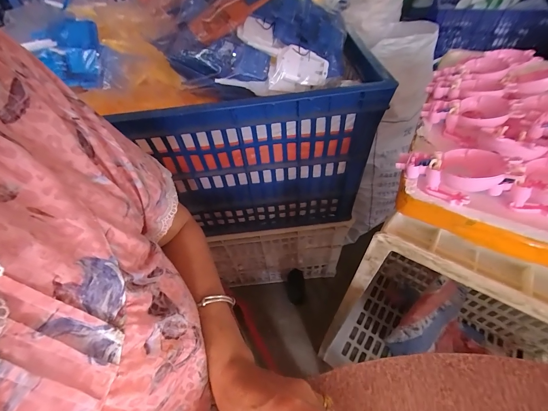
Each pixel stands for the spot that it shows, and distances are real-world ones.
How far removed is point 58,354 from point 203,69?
1.559 feet

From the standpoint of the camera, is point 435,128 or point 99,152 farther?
point 435,128

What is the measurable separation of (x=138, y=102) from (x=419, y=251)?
647mm

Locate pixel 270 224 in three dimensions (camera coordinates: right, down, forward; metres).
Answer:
(-0.009, 0.056, 0.780)

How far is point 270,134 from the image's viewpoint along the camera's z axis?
51.9 centimetres

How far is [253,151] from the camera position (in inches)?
22.06

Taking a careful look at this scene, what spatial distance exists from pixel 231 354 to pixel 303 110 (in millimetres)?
397

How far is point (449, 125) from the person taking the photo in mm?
335

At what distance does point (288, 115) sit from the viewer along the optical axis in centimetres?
46.9

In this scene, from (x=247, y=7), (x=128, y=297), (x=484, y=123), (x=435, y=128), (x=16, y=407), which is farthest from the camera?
(x=247, y=7)

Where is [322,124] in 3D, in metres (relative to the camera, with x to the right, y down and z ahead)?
(0.095, -0.158, 0.509)

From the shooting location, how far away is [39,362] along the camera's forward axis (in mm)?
138

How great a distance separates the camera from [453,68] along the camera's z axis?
39.8 cm

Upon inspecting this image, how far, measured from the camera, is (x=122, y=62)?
0.564 m

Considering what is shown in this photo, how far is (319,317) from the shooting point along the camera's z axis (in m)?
1.034

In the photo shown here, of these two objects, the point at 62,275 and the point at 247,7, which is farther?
the point at 247,7

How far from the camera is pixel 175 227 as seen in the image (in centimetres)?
34.7

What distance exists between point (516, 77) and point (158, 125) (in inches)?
22.69

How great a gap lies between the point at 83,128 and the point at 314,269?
0.986m

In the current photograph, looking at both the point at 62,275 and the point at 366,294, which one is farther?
the point at 366,294

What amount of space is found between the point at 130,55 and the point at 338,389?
0.695 metres

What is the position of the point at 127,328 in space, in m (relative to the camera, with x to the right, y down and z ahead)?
(-0.102, 0.086, 0.182)

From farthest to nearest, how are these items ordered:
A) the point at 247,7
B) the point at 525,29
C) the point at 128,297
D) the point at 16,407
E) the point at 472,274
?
the point at 525,29 > the point at 247,7 > the point at 472,274 > the point at 128,297 > the point at 16,407
